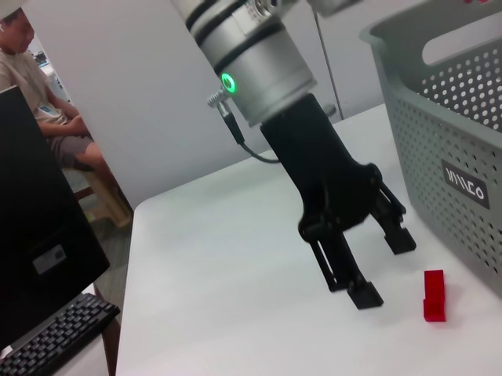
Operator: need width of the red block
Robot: 1.5 cm
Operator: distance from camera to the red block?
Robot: 38.8 cm
